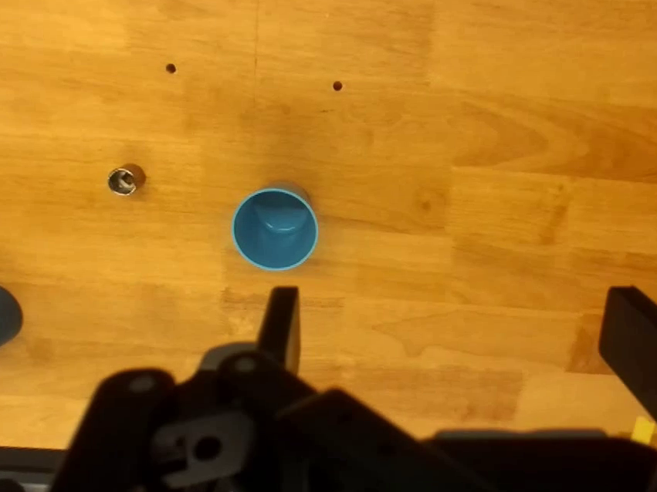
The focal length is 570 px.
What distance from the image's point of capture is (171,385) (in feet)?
0.354

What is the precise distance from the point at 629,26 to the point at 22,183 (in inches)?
24.28

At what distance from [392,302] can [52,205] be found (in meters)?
0.370

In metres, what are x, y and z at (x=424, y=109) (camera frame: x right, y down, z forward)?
(0.094, -0.134, 0.553)

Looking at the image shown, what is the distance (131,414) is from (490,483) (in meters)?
0.060

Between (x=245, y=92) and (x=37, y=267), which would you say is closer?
(x=245, y=92)

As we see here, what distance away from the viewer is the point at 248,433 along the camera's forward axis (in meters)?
0.111

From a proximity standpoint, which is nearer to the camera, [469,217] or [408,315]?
[469,217]

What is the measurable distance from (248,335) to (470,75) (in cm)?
36.3

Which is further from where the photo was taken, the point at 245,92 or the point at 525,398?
the point at 525,398

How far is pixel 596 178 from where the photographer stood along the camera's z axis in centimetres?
56.7

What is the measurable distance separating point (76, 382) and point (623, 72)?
67.2 centimetres

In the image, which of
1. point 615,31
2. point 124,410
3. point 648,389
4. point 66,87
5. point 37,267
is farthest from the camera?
point 37,267

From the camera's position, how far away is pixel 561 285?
0.605 meters

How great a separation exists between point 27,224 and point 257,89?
282 mm

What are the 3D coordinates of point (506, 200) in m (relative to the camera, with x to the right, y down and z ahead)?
(0.184, -0.047, 0.578)

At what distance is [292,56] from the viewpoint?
1.781 ft

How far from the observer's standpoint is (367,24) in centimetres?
53.1

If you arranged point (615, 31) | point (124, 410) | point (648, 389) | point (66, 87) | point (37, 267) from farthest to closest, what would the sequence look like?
point (37, 267)
point (66, 87)
point (615, 31)
point (648, 389)
point (124, 410)

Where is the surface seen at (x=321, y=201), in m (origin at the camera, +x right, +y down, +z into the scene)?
(-0.007, -0.046, 0.586)

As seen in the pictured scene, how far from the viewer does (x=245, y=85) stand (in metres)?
0.553

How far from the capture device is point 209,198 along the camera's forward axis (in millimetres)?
589

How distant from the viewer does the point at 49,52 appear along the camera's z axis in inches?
21.69
